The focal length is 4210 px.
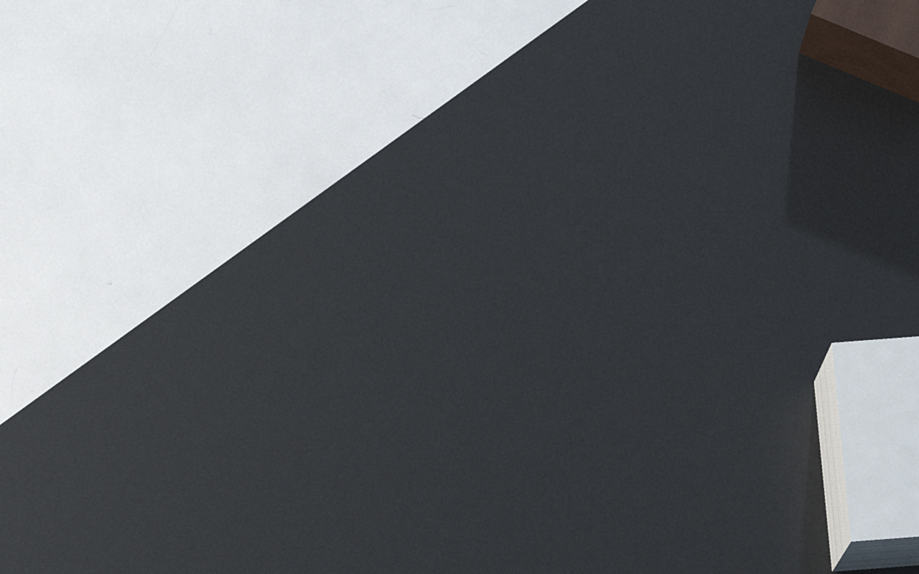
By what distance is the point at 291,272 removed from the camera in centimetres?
107.8

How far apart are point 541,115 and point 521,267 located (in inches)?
1.60

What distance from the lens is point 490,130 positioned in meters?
1.086

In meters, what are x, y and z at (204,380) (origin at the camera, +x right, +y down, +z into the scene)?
(-0.065, 0.024, 1.072)

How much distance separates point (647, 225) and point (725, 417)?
0.054m

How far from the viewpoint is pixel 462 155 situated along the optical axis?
108.4 centimetres

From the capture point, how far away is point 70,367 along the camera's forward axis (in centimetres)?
135.3

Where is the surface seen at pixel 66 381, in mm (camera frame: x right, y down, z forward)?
(-100, 24, 1072)

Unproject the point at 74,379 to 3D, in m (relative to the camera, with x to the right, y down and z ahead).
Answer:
(-0.098, 0.023, 1.072)

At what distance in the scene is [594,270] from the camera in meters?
1.078

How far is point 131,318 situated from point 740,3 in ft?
1.079

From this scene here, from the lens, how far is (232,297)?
3.532 feet

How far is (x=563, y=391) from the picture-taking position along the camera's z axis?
107.2 cm

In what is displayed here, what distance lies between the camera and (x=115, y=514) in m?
1.065

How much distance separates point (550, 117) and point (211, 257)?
295mm

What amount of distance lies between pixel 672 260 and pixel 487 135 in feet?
0.189

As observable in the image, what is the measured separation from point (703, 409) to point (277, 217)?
1.054 ft

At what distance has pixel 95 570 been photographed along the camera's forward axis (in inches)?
41.81
